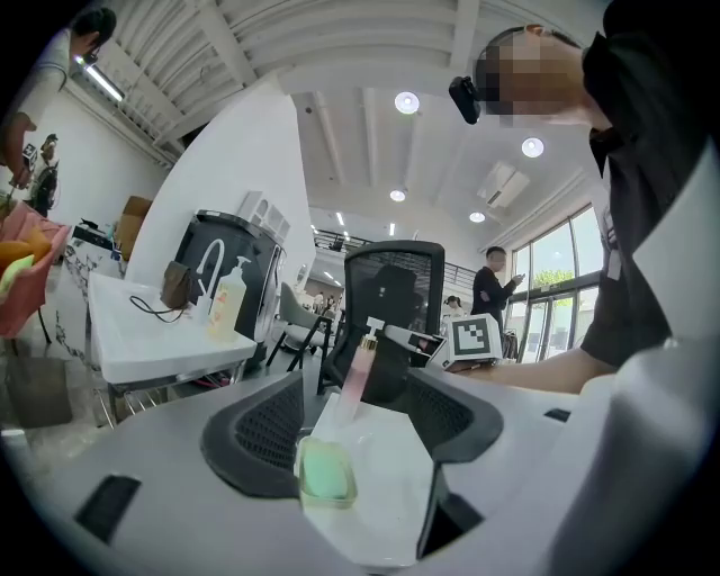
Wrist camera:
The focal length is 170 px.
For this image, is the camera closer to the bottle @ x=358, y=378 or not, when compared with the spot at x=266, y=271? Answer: yes
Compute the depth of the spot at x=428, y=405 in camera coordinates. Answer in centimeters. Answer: 7.0 centimeters
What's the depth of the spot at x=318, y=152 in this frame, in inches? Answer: 208.7 inches
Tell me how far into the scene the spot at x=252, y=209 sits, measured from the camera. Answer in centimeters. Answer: 194.5 centimeters
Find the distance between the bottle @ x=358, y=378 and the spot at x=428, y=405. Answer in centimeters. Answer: 30.0 centimeters
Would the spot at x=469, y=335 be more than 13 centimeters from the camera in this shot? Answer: yes
